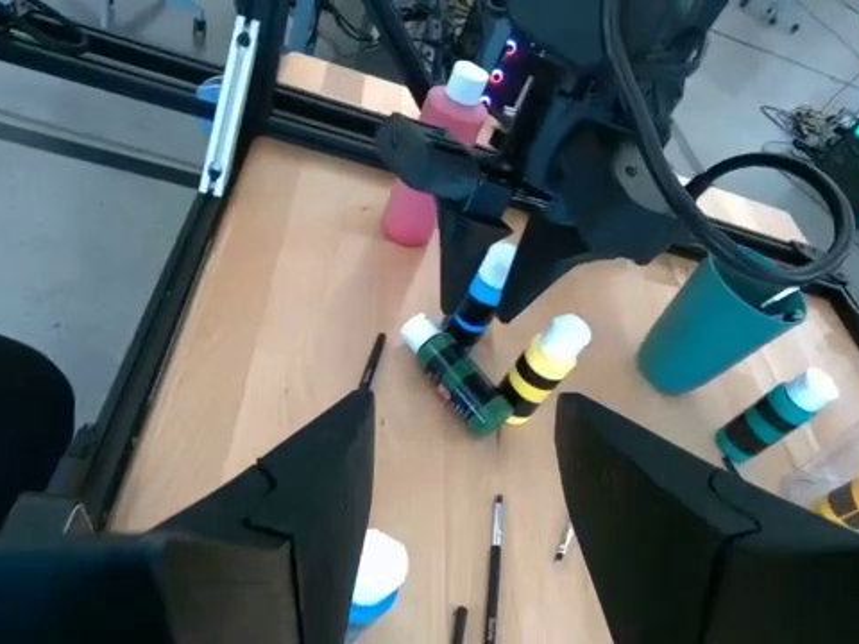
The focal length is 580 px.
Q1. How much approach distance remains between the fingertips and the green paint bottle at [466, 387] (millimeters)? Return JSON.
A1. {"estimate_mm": 273}

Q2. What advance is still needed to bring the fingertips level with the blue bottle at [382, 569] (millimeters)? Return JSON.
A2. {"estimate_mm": 92}

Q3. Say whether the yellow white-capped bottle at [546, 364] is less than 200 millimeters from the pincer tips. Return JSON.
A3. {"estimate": false}

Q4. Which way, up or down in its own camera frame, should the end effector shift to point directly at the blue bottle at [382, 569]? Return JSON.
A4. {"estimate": "down"}

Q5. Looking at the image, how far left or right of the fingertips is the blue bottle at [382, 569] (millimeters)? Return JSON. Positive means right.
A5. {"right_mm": -26}

